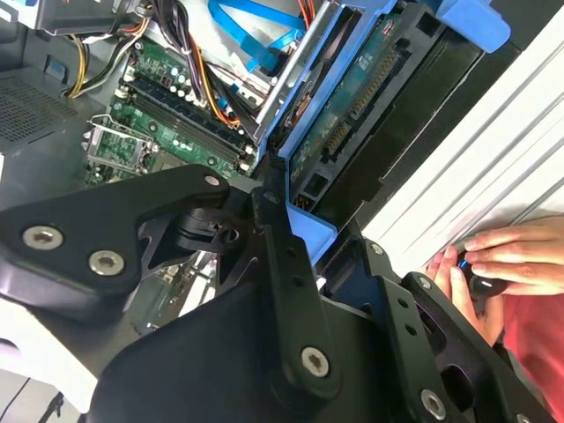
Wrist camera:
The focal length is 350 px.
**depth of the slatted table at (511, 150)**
386 millimetres

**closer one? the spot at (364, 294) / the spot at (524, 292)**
the spot at (364, 294)

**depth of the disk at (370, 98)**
111 millimetres

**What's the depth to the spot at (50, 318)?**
61 millimetres

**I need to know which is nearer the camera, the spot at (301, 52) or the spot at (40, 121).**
the spot at (301, 52)

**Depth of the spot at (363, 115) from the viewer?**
114 millimetres

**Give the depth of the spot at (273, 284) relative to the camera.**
76 millimetres

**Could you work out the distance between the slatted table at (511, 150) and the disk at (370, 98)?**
359 millimetres

